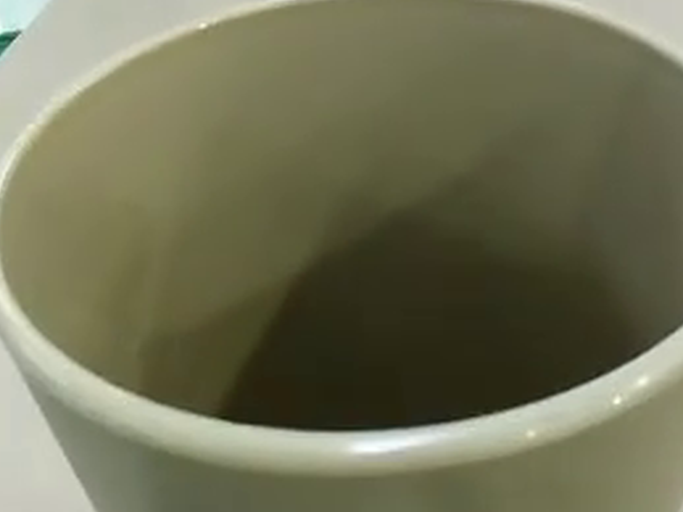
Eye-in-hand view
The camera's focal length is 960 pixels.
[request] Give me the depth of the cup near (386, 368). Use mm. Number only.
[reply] 154
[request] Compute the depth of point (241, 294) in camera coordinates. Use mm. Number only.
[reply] 141
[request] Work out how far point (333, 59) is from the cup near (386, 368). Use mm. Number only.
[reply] 52
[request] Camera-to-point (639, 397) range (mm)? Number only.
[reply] 75
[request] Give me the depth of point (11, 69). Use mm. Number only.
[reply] 493
